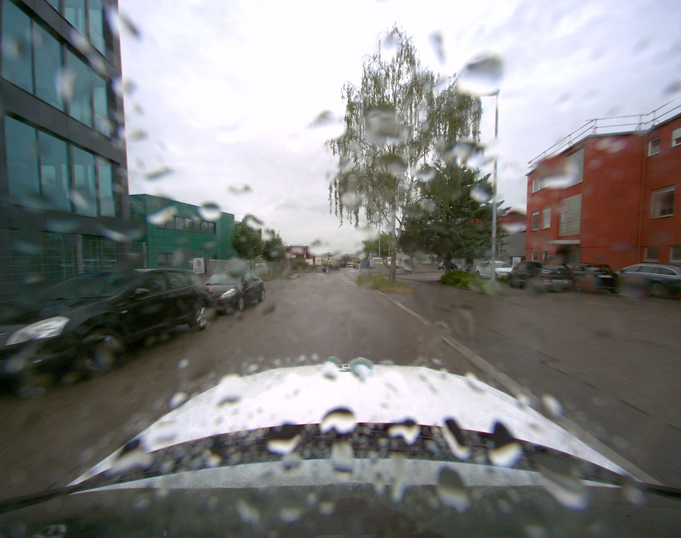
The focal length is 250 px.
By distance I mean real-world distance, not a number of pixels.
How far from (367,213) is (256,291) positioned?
458 inches

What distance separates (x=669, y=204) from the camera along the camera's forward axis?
619 inches

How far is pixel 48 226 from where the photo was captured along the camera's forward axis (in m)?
10.1

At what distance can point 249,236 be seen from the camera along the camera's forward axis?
1306 inches

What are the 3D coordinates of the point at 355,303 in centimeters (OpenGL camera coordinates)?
(42, -143, -1018)

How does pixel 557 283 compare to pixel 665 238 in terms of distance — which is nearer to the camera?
pixel 557 283

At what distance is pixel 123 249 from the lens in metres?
14.3

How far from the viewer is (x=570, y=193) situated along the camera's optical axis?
18.5 m

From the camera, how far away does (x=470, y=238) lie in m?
14.9

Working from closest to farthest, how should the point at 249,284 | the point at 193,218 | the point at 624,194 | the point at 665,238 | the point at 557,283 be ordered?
the point at 249,284, the point at 557,283, the point at 665,238, the point at 624,194, the point at 193,218

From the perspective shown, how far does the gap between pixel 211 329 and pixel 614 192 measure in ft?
77.6

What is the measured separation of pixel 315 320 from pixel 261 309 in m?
2.98

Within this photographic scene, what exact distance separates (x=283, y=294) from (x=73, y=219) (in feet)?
31.7

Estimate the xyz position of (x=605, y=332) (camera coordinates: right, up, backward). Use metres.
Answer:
(5.30, -1.30, -5.19)

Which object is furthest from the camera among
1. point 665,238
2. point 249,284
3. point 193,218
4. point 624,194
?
point 193,218

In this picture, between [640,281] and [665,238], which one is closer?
[640,281]

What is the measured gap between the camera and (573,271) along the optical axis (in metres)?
12.3

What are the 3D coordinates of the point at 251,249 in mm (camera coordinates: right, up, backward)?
(-12476, 2295, -33852)

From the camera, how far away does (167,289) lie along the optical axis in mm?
5395

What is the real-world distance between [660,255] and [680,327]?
1484 centimetres

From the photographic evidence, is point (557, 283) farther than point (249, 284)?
Yes

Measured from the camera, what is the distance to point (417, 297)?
36.0ft

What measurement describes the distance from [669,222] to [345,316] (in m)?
19.8
